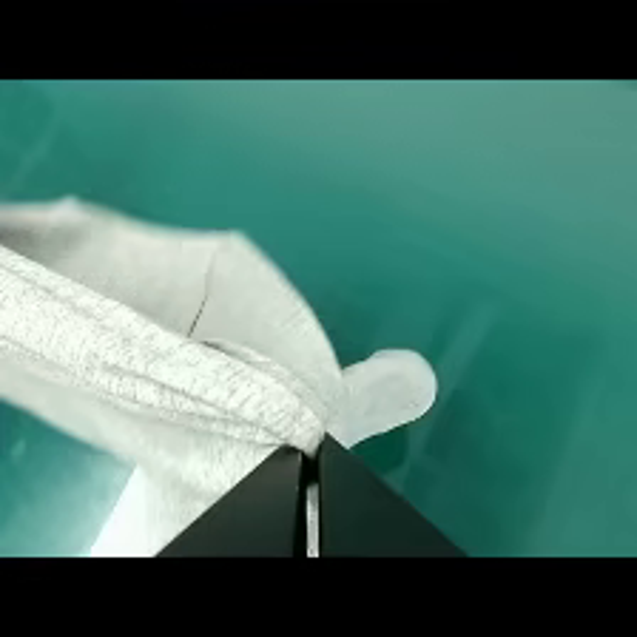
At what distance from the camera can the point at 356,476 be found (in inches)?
5.33

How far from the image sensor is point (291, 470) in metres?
0.139

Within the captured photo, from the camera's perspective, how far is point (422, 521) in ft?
0.377

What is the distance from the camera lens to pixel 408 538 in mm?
108

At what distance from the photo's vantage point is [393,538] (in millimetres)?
108

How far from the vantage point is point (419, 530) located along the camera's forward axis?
111 mm

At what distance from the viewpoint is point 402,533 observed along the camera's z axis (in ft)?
0.362

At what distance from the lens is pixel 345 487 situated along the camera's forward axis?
0.427ft
